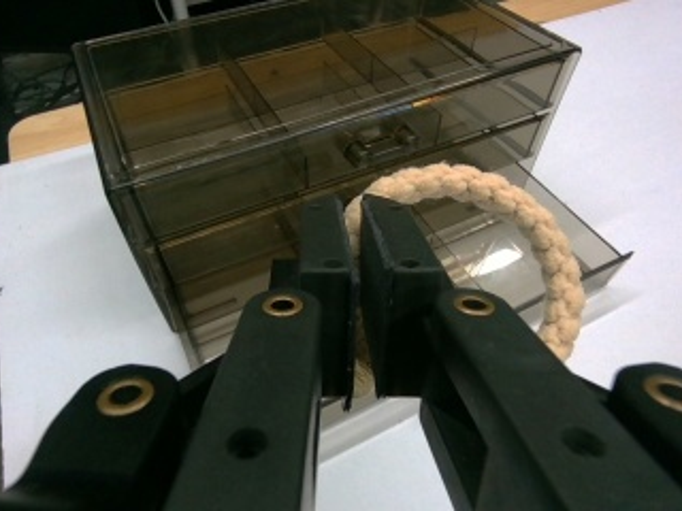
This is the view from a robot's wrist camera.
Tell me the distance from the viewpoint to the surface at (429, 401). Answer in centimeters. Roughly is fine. 8 centimeters
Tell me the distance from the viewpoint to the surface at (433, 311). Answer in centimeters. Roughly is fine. 8 centimeters
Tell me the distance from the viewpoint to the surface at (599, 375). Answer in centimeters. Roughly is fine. 24 centimeters
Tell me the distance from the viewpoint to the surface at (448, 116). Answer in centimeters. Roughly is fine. 23 centimeters
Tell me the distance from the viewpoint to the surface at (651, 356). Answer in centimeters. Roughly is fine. 25 centimeters
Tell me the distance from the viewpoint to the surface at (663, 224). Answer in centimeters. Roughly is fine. 31 centimeters
